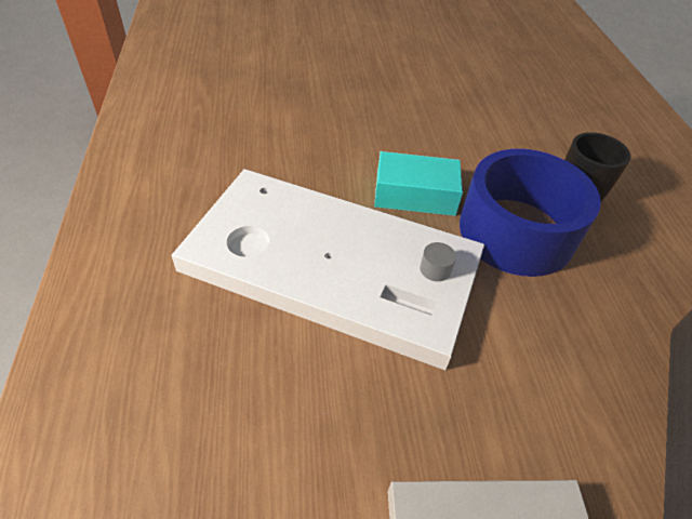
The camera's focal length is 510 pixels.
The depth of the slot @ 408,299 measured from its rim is 0.4 inches.
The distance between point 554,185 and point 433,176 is 3.8 inches.
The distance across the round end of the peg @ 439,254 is 0.9 inches.
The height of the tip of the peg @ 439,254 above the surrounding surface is 0.6 inches.
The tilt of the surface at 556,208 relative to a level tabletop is 90 degrees.
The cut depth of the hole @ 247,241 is 0.3 inches.
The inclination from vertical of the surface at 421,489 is 90 degrees.
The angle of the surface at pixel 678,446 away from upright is 0 degrees.
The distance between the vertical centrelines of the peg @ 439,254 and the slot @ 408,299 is 1.4 inches.
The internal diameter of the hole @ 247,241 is 1.2 inches.
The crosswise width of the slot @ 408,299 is 0.5 inches.
